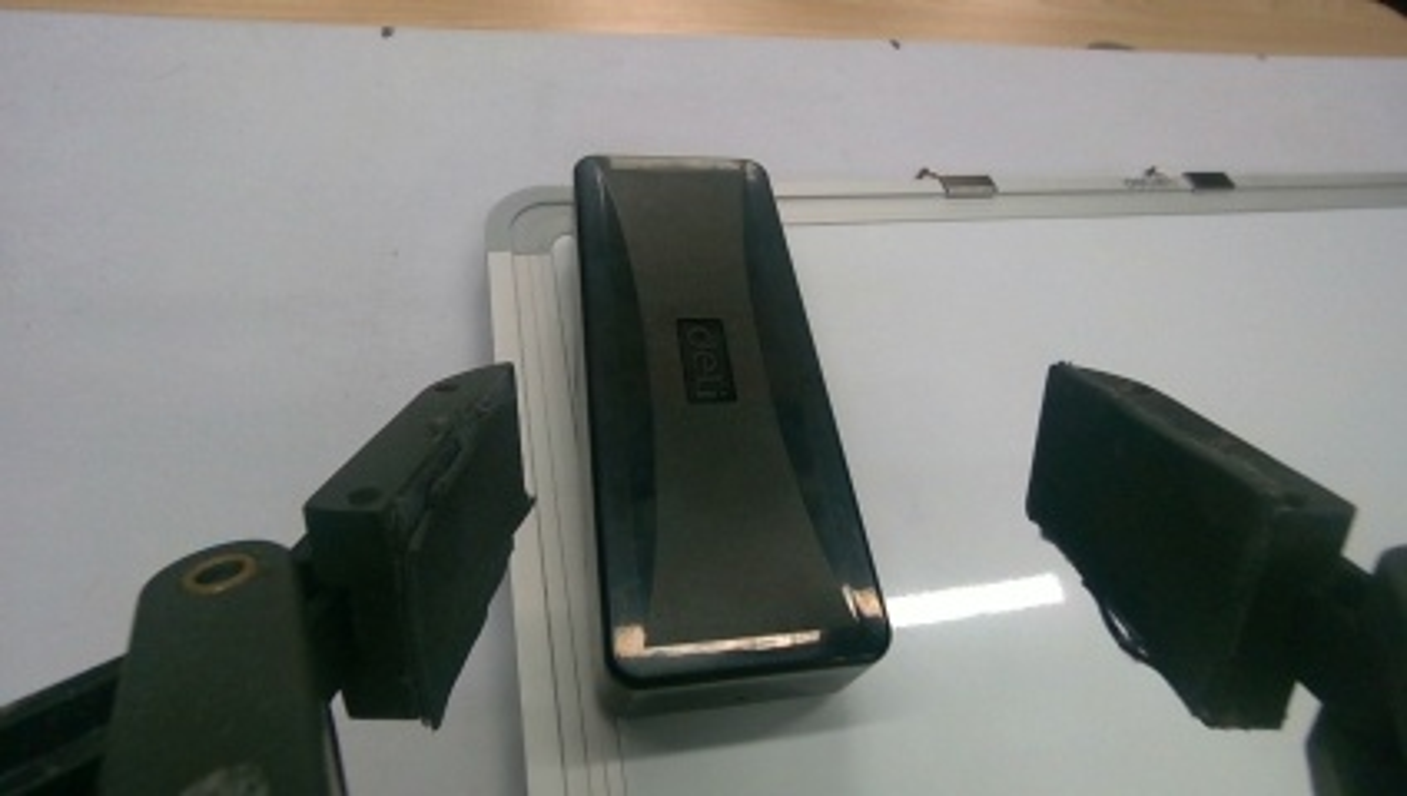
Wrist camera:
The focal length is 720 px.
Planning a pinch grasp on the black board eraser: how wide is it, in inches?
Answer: Around 2 inches across.
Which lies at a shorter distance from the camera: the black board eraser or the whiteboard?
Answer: I'd say the black board eraser.
